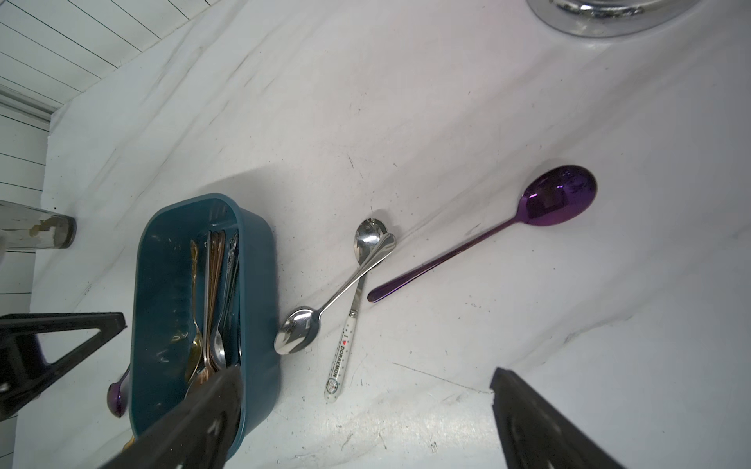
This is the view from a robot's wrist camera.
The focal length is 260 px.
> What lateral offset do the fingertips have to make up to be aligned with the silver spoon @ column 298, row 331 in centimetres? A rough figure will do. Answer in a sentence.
The lateral move that lines the hand up with the silver spoon @ column 298, row 331 is 7 centimetres to the left.
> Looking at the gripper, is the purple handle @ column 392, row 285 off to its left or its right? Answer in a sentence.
From the hand's current position, the purple handle @ column 392, row 285 is to the right.
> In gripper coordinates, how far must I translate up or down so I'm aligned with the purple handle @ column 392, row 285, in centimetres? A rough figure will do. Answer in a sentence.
The up/down offset of the purple handle @ column 392, row 285 from the tool axis, in the gripper's own frame, is 7 centimetres down.
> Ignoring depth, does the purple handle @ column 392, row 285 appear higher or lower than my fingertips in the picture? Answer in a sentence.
In the picture, the purple handle @ column 392, row 285 appears higher than the fingertips.
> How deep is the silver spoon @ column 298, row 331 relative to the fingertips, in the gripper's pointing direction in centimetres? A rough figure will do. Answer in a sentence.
Projected onto the approach axis, the distance from the fingertips to the silver spoon @ column 298, row 331 comes to 14 centimetres.
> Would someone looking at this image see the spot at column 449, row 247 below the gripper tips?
No.
